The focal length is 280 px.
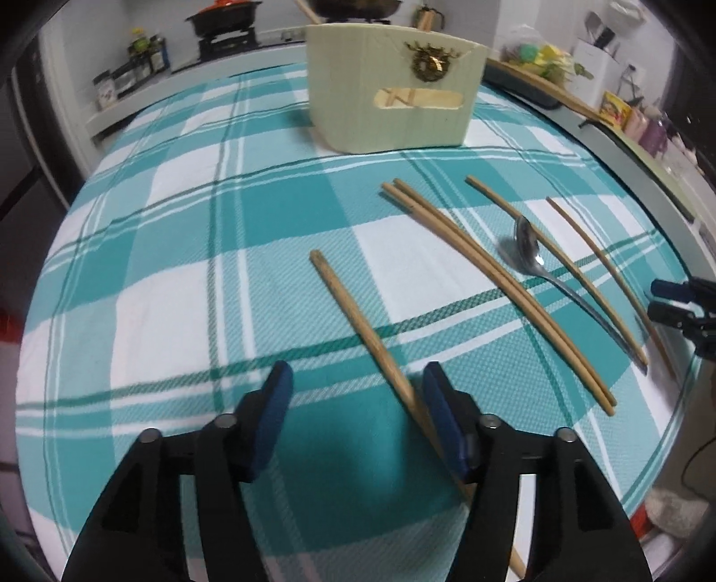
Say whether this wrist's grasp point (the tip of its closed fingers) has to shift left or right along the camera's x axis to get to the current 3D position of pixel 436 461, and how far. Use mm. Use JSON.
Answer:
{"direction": "right", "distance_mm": 36}

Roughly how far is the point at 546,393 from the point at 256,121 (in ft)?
1.274

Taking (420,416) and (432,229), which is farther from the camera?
(432,229)

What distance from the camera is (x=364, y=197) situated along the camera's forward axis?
0.195 meters

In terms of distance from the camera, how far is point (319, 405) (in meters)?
0.118

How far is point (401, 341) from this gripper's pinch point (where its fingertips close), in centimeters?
2.7

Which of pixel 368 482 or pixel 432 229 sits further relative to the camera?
pixel 432 229

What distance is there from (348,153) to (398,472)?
9.69 inches

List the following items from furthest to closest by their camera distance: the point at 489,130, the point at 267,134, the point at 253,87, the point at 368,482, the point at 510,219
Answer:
the point at 253,87
the point at 489,130
the point at 267,134
the point at 510,219
the point at 368,482

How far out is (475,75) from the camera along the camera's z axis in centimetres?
18.2

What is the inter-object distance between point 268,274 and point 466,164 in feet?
0.690

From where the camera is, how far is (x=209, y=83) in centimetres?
42.2

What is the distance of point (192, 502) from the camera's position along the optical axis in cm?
8.6

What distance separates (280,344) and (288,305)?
0.89 inches

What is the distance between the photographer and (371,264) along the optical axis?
0.161 m

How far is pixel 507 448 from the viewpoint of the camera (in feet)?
0.202

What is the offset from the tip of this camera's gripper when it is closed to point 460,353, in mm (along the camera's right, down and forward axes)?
(54, -5, 3)

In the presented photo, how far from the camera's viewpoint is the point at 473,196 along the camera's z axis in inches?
8.07

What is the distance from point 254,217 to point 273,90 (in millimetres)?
342

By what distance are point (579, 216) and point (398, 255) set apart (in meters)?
0.220

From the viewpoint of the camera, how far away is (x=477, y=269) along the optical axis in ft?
0.527

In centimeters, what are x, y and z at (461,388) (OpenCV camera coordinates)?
(5.1, 4.5, 12.3)

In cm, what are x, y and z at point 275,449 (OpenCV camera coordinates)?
(-3.5, 6.8, 10.6)

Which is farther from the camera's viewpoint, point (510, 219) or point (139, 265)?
point (510, 219)

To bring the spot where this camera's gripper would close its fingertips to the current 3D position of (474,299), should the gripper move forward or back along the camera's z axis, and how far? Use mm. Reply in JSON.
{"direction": "forward", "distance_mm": 19}

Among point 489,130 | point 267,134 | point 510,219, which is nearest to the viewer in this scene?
point 510,219

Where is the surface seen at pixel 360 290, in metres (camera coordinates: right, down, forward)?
(0.003, -0.003, 0.151)
